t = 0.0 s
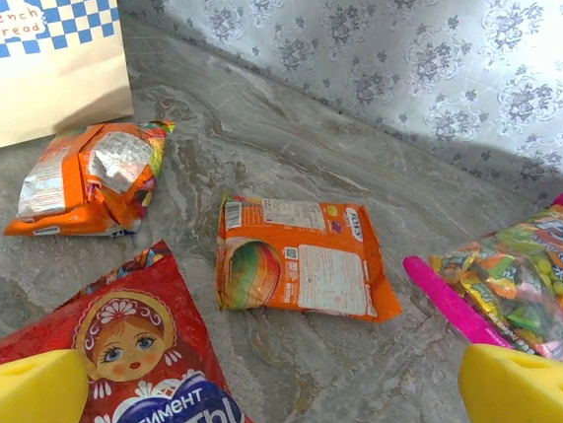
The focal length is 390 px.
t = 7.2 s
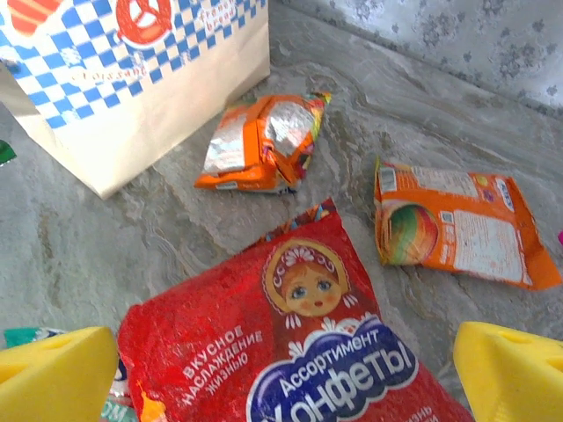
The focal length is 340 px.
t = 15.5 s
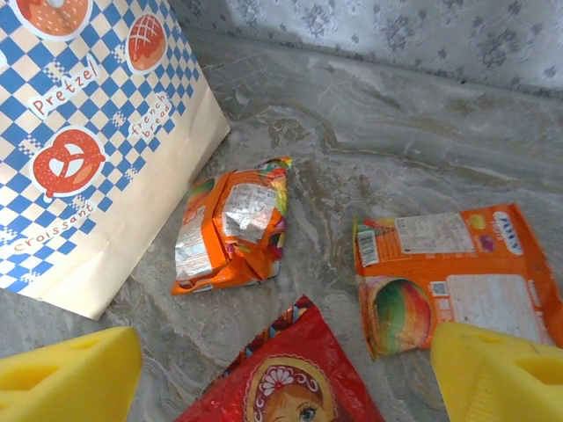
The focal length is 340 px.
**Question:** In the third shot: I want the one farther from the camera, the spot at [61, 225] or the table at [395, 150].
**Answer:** The table at [395, 150].

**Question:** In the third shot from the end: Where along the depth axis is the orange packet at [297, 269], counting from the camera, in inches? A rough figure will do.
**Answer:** About 13 inches.

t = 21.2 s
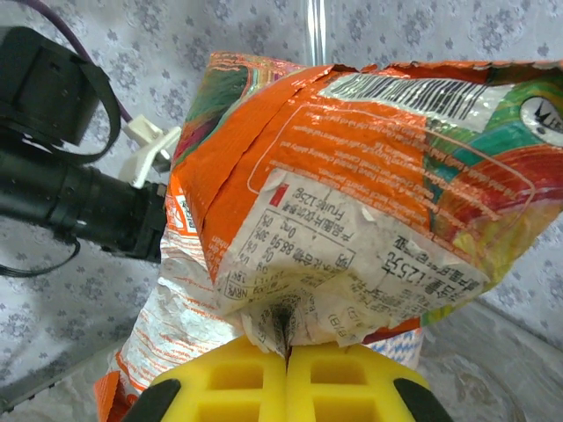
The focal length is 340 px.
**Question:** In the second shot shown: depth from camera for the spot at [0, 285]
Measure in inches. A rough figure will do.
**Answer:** About 12 inches.

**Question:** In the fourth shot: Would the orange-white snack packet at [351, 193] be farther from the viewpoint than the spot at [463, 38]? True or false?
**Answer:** False.

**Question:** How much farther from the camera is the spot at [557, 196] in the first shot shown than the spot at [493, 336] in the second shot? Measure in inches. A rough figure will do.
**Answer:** 16 inches.

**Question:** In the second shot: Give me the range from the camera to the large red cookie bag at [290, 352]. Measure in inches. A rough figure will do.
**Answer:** About 9 inches.

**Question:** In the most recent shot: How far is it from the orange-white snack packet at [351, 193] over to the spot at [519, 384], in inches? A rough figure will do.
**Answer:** About 23 inches.

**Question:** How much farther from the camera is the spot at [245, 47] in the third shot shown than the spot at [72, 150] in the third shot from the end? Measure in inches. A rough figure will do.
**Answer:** 9 inches.

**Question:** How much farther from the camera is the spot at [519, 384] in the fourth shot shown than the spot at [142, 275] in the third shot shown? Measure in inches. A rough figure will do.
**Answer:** 4 inches.

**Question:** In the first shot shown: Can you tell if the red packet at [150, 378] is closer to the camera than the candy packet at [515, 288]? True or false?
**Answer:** True.

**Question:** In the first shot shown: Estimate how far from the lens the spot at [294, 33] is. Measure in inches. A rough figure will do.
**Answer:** About 20 inches.

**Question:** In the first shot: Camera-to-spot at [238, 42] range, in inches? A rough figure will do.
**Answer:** About 22 inches.

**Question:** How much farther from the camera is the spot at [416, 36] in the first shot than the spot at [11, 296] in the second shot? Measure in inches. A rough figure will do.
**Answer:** 6 inches.

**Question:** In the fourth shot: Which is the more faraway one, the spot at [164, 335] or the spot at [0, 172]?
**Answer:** The spot at [0, 172].

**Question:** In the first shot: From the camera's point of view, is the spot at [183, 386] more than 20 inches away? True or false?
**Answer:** False.

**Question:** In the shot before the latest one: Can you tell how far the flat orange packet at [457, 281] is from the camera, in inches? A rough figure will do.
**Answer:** About 11 inches.

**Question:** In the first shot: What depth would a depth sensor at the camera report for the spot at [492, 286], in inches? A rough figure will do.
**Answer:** About 14 inches.

